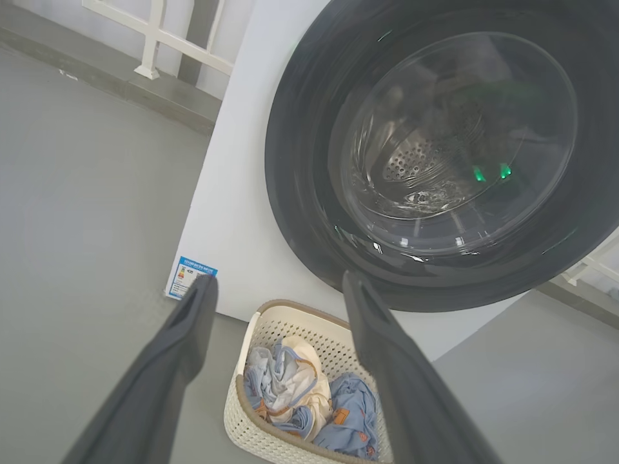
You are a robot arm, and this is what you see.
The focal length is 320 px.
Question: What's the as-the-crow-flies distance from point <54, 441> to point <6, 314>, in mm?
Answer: Roughly 208 mm in a straight line.

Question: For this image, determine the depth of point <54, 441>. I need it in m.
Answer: Its depth is about 0.373 m.

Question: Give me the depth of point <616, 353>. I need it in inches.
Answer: About 55.6 in.

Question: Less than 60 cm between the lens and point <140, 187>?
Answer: no

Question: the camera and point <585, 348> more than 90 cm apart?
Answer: yes

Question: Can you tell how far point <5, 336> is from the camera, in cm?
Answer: Close to 42.2 cm.

